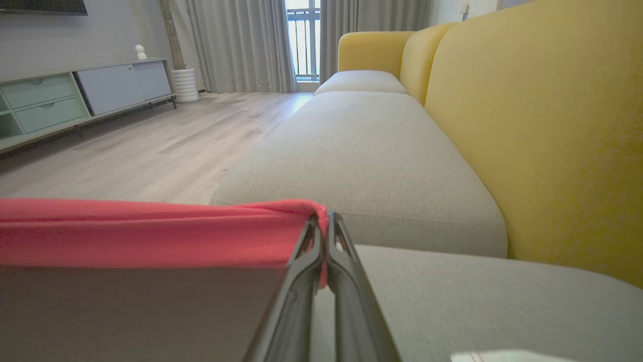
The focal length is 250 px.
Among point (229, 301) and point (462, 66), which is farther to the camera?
point (462, 66)

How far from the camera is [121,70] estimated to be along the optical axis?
77.64 inches

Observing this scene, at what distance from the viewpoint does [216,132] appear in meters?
1.909

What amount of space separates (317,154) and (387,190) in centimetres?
18.4

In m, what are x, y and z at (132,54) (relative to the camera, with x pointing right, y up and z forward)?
(-1.901, 1.476, 2.403)

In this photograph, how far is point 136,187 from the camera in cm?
119.7

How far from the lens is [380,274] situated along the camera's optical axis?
0.253m

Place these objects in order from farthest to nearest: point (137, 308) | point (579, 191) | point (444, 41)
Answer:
point (444, 41), point (579, 191), point (137, 308)

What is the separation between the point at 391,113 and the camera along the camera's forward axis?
2.745 feet

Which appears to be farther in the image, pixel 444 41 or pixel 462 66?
pixel 444 41

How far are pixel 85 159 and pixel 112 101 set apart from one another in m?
0.703

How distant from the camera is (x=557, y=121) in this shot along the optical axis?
13.59 inches

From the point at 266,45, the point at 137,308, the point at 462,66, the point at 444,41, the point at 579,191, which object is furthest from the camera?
the point at 266,45

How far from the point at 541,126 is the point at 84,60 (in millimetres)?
3033

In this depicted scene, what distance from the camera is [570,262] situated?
0.340 m

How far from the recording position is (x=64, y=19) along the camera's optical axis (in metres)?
1.784

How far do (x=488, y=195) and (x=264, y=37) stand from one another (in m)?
3.510

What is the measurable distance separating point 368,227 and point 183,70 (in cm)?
318.7

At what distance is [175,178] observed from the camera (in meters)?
1.262

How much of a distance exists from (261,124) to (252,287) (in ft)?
6.605

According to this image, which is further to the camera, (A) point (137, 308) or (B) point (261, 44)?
(B) point (261, 44)

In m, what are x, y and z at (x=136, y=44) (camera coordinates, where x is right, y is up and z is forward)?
(-1.886, 1.589, 2.425)

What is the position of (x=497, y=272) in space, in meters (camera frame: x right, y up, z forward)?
(0.189, -0.078, 0.263)
